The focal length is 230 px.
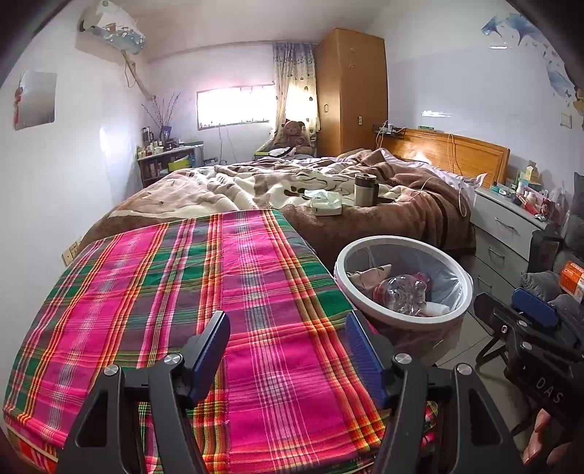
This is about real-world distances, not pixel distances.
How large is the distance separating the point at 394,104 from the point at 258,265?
7.558 ft

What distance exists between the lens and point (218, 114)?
223.5cm

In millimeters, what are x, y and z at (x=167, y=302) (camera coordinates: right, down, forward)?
(-173, 66, 280)

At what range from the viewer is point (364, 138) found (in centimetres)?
193.1

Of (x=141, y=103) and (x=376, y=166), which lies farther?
(x=141, y=103)

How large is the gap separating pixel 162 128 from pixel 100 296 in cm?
271.5

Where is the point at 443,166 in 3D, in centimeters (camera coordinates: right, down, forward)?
(107.5, -63.3, 121.8)

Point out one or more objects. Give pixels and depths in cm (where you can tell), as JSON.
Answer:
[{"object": "crushed clear plastic bottle", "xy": [401, 293]}, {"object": "plaid tablecloth", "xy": [182, 284], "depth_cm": 31.6}, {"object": "white round trash bin", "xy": [401, 321], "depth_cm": 24.1}]

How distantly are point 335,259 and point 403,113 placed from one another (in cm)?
189.5

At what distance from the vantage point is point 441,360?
2.160 feet

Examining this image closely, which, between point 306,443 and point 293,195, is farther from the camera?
point 293,195

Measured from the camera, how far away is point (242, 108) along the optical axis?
7.423ft

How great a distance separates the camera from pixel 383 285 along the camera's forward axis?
11.81 inches

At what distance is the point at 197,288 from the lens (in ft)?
1.013

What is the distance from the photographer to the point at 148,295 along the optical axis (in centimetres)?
29.3

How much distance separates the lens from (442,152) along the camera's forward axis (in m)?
1.198

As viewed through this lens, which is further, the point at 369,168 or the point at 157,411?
the point at 369,168

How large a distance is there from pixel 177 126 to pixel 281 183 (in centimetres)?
223.9
